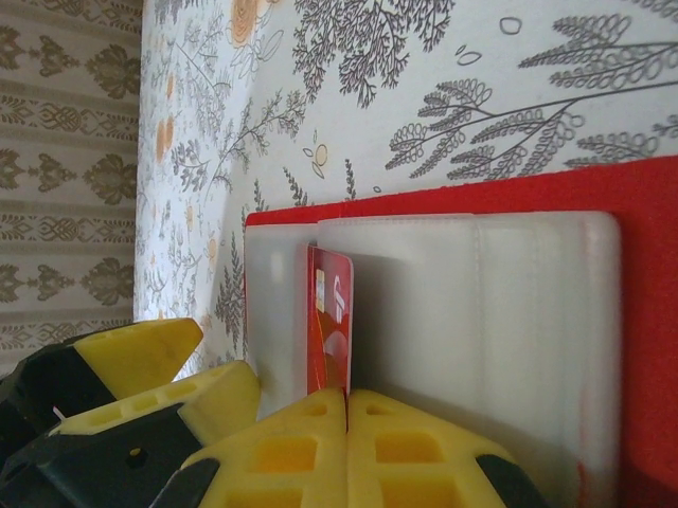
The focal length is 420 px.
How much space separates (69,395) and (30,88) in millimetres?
461

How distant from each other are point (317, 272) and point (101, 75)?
570 millimetres

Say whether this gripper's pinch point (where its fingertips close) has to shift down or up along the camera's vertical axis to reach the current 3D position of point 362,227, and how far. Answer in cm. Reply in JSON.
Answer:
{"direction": "up", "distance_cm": 4.2}

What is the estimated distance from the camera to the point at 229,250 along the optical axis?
0.216 m

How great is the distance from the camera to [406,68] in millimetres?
104

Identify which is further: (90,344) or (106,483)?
(90,344)

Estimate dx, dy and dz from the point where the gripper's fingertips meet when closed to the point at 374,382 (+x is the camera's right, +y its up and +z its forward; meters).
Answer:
(0.007, 0.004, 0.008)

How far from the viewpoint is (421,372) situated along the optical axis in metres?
0.087

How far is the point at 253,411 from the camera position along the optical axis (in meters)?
0.152

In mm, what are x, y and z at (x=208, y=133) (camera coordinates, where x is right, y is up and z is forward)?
(-81, 73, 249)

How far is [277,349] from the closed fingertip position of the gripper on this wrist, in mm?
60

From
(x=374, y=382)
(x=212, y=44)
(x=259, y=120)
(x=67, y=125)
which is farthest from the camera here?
(x=67, y=125)

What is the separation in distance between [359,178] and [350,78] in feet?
0.104

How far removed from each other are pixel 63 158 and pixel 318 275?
0.552 m

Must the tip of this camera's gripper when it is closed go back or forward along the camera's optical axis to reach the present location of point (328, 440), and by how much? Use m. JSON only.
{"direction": "back", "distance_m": 0.025}

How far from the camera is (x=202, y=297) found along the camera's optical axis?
0.839 feet

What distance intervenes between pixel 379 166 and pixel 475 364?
2.34 inches

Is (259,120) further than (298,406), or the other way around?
(259,120)

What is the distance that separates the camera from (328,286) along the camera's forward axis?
0.354ft

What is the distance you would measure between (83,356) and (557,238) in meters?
0.234

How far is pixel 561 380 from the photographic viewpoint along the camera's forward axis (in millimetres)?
64

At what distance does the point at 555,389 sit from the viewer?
0.213 ft

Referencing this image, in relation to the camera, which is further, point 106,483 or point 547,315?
point 106,483

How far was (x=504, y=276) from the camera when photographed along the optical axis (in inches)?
2.74

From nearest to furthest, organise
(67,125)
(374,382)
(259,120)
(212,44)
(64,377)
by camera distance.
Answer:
(374,382) < (259,120) < (64,377) < (212,44) < (67,125)

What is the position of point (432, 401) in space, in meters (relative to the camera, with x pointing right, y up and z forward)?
(0.019, -0.030, 0.084)

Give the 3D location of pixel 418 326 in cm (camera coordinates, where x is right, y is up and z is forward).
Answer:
(1.6, -1.5, 8.7)
